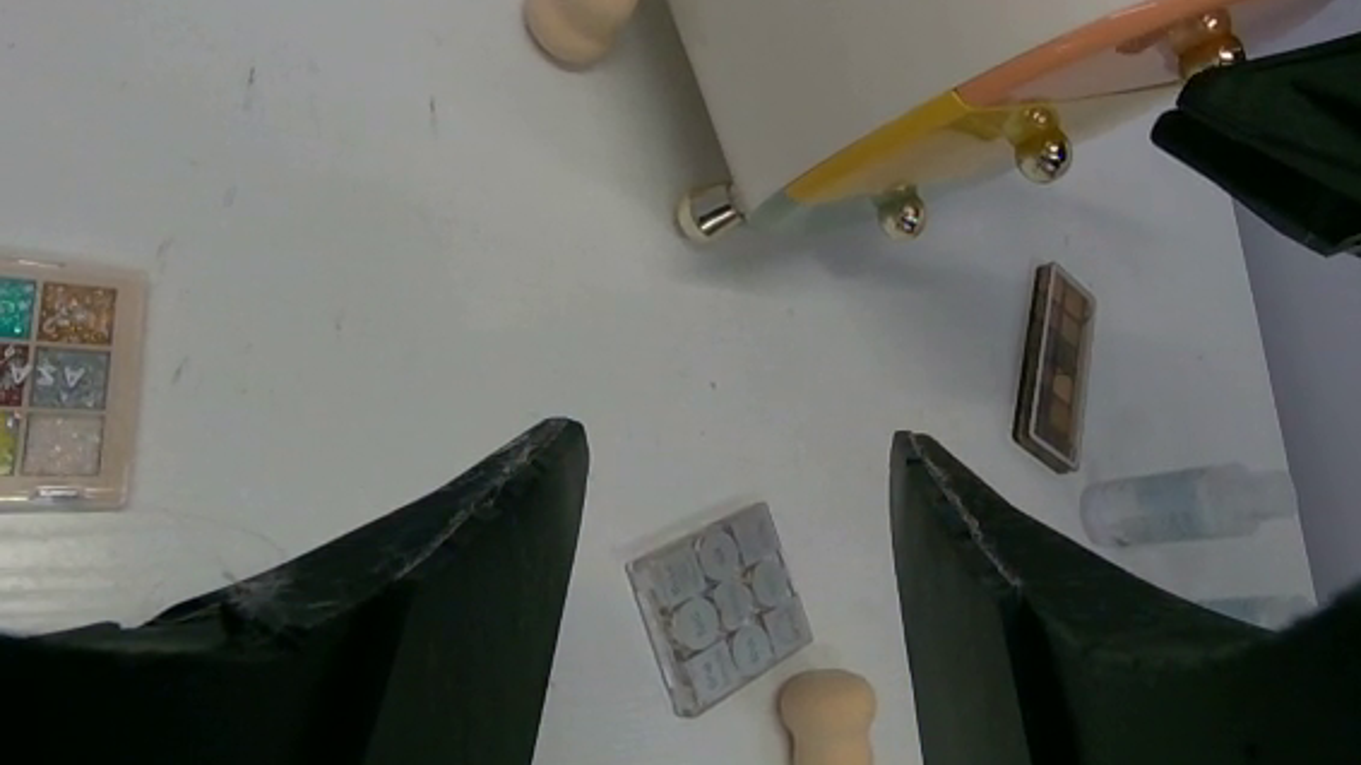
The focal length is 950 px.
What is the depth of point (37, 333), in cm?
26.6
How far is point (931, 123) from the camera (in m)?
0.295
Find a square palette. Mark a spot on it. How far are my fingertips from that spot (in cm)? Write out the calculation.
Where the fingertips would meet: pixel (731, 446), depth ~ 14.9 cm
Square palette: pixel (73, 318), depth ~ 27.3 cm
Forward = object depth - fingertip depth = 27.3 - 14.9 = 12.4 cm
Right of the fingertips ~ -19.8 cm
Down from the fingertips ~ -2.3 cm
Distance = sqrt(forward**2 + right**2 + down**2) = sqrt(12.4**2 + (-19.8)**2 + (-2.3)**2) = 23.5 cm
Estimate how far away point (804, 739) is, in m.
0.385
